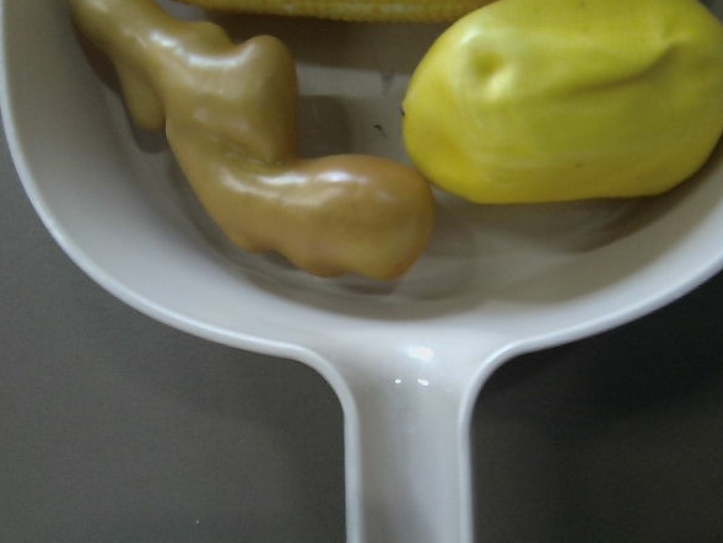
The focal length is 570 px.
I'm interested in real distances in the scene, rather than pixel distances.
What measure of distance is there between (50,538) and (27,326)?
0.260 ft

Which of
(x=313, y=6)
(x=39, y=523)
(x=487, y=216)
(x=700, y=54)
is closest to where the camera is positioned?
(x=700, y=54)

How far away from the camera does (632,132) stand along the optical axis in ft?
0.465

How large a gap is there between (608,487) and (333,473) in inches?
3.62

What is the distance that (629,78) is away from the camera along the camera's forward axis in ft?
0.448

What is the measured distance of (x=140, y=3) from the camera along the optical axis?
17.1 cm

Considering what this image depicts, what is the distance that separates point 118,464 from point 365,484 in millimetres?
118

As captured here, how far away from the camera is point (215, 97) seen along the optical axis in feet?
0.516

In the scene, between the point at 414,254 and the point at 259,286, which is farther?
the point at 259,286

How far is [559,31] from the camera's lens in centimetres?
13.8

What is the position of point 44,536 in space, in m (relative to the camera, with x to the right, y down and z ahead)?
(-0.118, 0.098, 0.211)

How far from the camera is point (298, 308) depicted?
6.75 inches

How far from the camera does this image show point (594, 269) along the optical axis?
167 mm

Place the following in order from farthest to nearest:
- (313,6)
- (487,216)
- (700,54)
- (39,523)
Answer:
(39,523) > (487,216) > (313,6) > (700,54)

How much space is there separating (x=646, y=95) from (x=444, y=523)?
0.113 m

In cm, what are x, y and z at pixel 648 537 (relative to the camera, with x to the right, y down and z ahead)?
(9.5, 8.8, 18.5)

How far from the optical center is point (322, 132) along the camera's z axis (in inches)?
7.71

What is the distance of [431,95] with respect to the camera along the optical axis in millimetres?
146

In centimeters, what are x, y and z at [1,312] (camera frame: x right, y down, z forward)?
(-13.4, 1.5, 21.3)

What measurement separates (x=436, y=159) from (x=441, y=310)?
0.046 m

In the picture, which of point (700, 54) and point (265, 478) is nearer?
point (700, 54)

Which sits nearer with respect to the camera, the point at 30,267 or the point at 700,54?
the point at 700,54

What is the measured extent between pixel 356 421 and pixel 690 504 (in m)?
0.126
